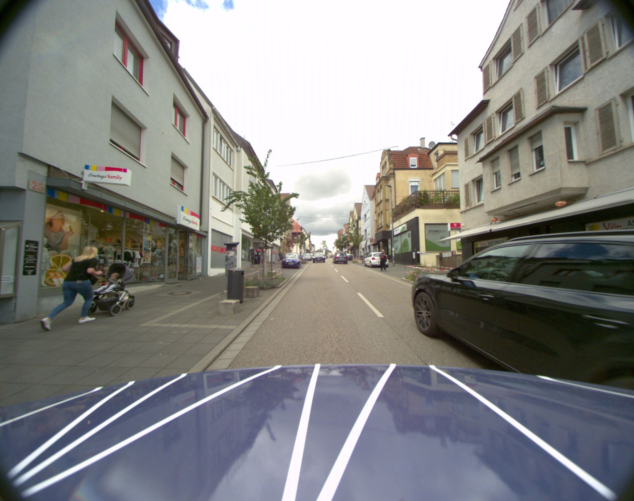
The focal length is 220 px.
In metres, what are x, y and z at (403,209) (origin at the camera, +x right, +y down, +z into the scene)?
(9.17, -4.70, 23.88)

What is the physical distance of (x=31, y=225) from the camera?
15.8 feet

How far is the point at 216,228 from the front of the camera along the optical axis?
14.1 metres

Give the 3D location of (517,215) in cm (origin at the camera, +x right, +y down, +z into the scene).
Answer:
(886, -165, 988)

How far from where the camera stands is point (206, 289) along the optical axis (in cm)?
963

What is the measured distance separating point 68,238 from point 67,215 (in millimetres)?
686

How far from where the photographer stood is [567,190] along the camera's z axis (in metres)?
7.54

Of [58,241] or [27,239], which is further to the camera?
[58,241]

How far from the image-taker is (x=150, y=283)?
892 cm

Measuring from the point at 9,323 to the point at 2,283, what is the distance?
2.68 feet

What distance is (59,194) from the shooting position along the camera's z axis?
5209mm

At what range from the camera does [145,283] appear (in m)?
8.83

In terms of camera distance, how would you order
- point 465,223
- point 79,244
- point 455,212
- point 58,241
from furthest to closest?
point 455,212 → point 465,223 → point 79,244 → point 58,241

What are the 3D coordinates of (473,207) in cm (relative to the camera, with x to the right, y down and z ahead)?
(915, -270, 1311)

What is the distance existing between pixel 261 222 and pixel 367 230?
121 feet

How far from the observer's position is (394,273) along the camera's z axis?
16932mm

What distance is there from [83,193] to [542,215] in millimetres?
14937

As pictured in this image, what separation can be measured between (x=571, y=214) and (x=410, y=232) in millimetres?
14840

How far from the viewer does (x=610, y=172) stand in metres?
6.96

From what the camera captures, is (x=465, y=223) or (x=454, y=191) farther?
(x=454, y=191)

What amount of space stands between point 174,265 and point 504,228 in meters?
14.6

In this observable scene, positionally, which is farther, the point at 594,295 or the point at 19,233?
the point at 19,233

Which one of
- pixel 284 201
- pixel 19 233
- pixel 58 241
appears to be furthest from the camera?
pixel 284 201
